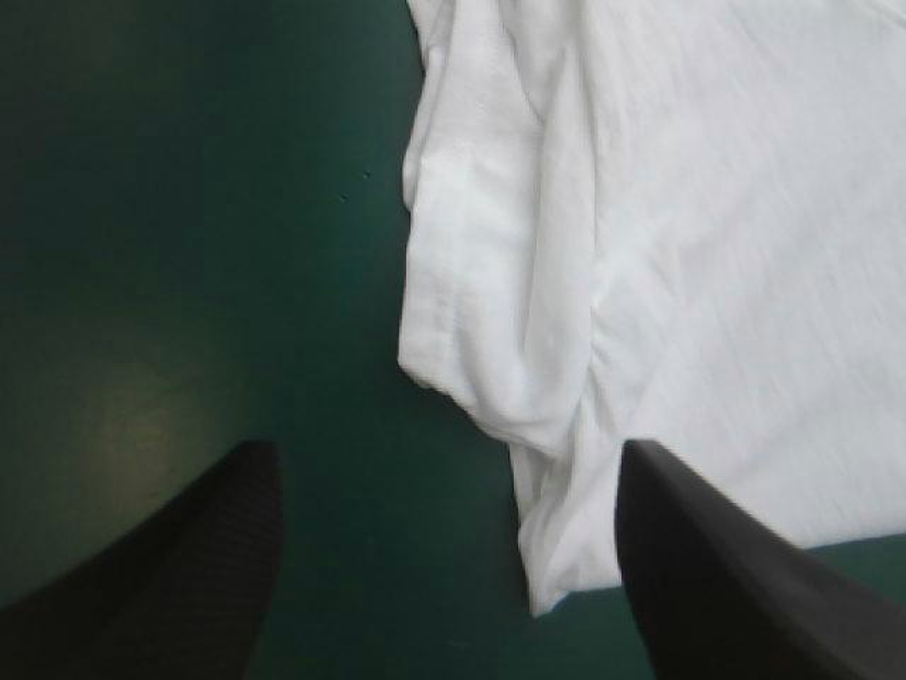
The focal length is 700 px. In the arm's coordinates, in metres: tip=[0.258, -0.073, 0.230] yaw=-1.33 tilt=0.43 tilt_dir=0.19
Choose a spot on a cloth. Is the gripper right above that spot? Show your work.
Cloth: at (656, 187)
Going straight down, the gripper lands at: (442, 413)
Offset right in the image ≈ 0.087 m
Offset up in the image ≈ 0.086 m
Image right, in the arm's axes = (cos(yaw), sin(yaw)) = (cos(-1.33), sin(-1.33)) = (0.238, -0.971)
Image up, in the arm's axes = (-sin(yaw), cos(yaw)) = (0.971, 0.238)
Move = offset right * image right + offset up * image up = 0.087 * (0.238, -0.971) + 0.086 * (0.971, 0.238) = (0.104, -0.064) m
Target = tip + move = (0.258, -0.073) + (0.104, -0.064) = (0.362, -0.137) m
Length of the move = sqrt(0.104^2 + (-0.064)^2) = 0.122 m
Lined up (within 0.02 m)? 0.122 >= 0.02, so no
